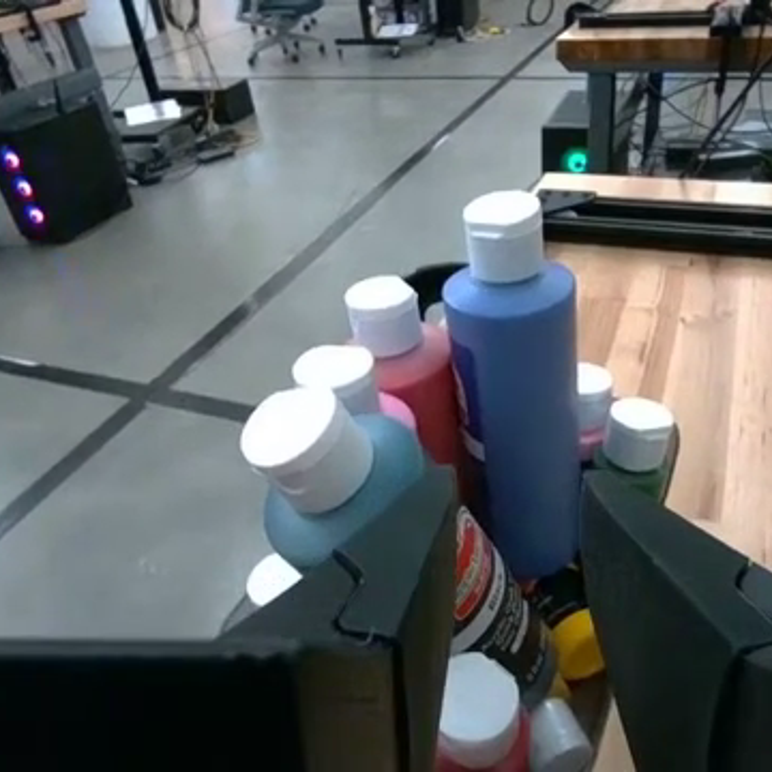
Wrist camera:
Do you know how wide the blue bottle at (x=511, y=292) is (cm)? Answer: Best guess: 4.4 cm.
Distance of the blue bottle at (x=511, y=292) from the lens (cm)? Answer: Depth: 24.6 cm.
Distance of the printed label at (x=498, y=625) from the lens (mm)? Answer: The camera is 224 mm from the printed label at (x=498, y=625).
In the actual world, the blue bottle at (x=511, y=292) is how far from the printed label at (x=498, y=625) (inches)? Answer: Best guess: 4.4 in.
